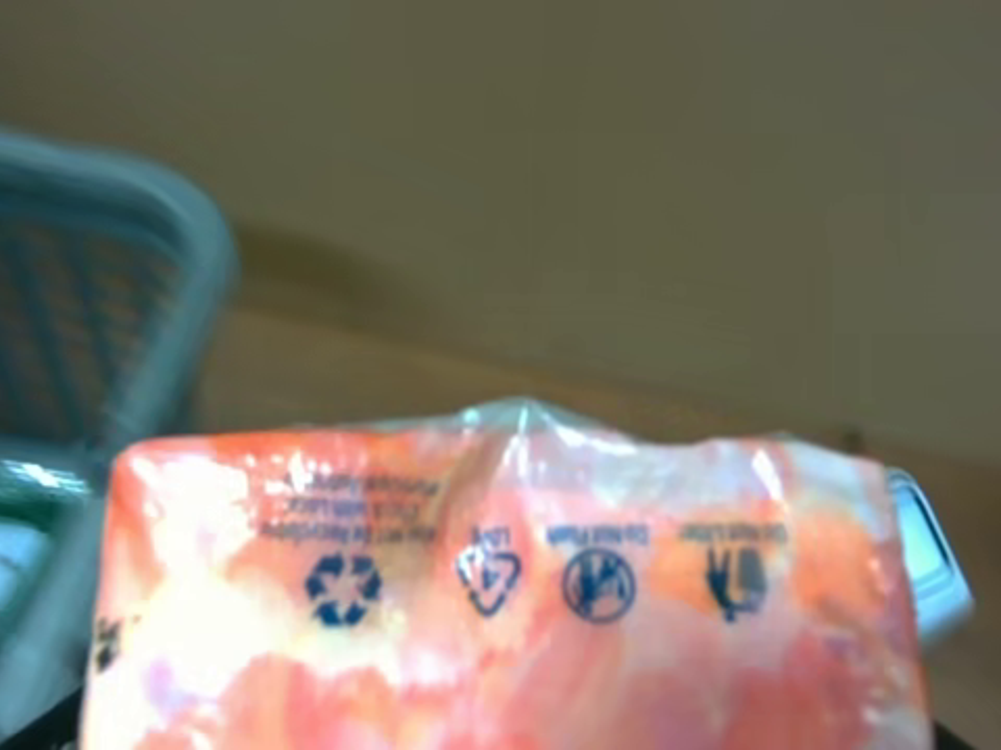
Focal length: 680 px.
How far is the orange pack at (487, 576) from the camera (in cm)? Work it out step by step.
Actual size ≈ 7.1 cm
Edge pixels: (103, 576), (906, 576)
Apparent size = 906 - 103 = 803 px
Depth = focal length * actual size / apparent size = 680 * 7.1 / 803 = 6.0 cm
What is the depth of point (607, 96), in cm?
45.7
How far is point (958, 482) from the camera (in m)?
0.681
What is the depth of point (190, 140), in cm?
52.6
